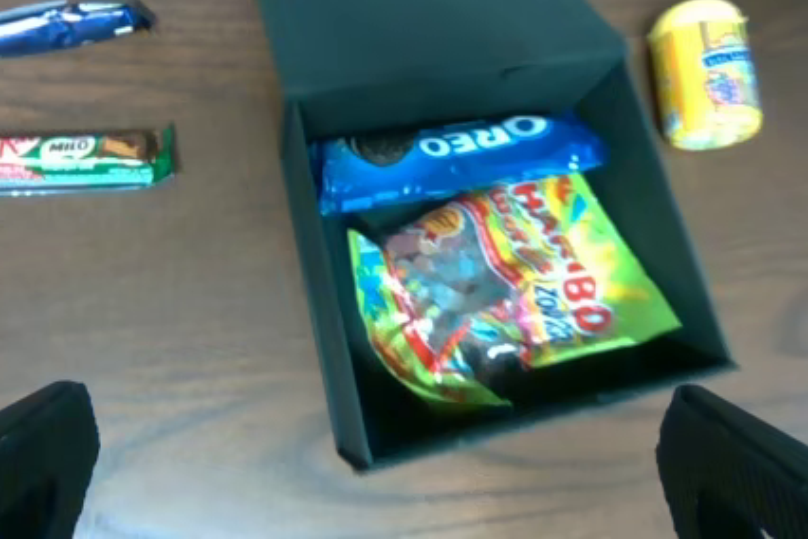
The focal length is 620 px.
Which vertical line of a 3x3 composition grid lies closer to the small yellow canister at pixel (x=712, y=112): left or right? right
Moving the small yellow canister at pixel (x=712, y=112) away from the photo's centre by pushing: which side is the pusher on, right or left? left
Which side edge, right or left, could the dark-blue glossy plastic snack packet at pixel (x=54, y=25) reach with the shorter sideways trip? left
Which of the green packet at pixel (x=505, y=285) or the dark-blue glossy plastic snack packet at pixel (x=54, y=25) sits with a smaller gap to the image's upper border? the dark-blue glossy plastic snack packet
